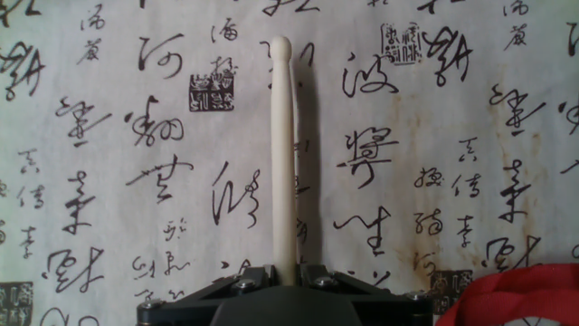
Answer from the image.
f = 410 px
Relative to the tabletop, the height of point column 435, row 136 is 0.0 cm.
